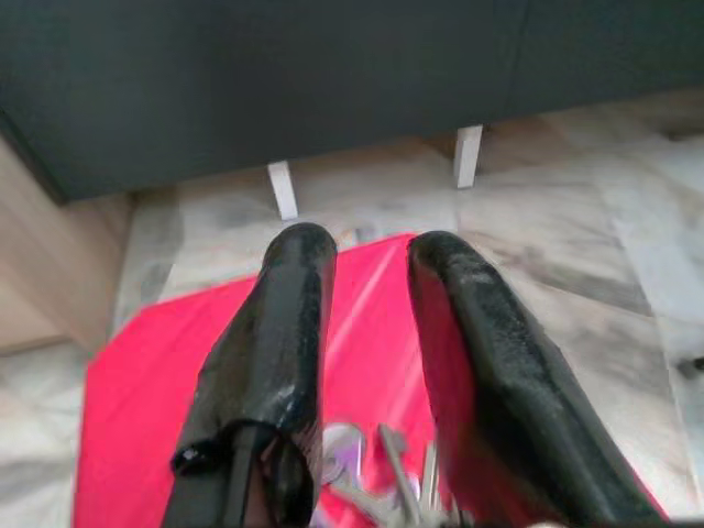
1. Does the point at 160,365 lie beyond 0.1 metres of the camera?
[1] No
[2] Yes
[2]
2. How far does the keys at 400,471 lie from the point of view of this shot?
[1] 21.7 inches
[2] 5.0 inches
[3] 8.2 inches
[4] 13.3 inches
[3]
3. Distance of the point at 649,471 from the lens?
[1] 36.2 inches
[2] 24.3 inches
[2]
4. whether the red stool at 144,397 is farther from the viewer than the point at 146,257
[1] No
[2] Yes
[1]
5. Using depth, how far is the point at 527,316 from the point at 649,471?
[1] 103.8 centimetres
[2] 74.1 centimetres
[2]
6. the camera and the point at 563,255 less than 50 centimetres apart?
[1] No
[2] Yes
[1]
